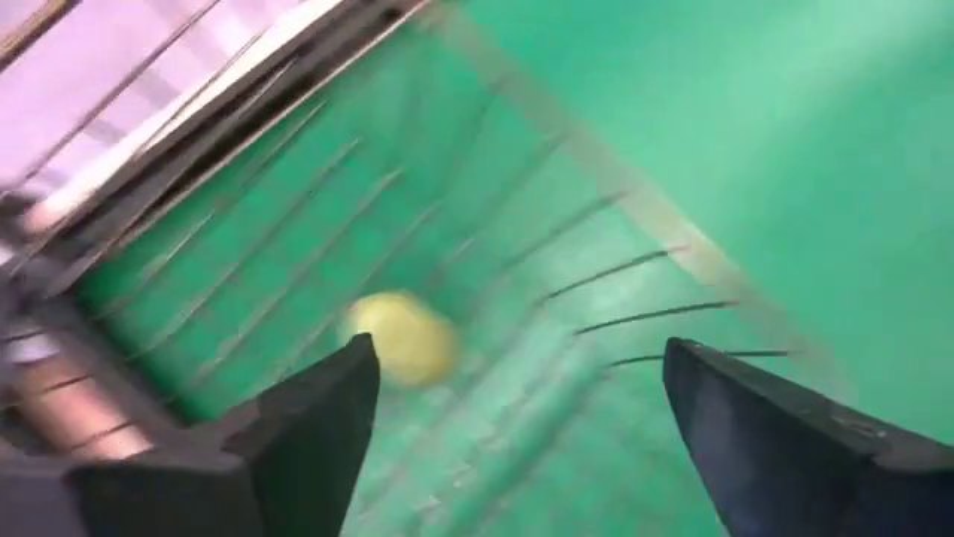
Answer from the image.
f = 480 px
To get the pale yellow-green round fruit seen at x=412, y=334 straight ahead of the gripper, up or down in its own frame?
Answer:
Shift down.
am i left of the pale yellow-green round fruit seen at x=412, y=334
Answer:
No
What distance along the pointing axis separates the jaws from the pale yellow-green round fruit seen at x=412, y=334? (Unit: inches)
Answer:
Around 4.5in forward.
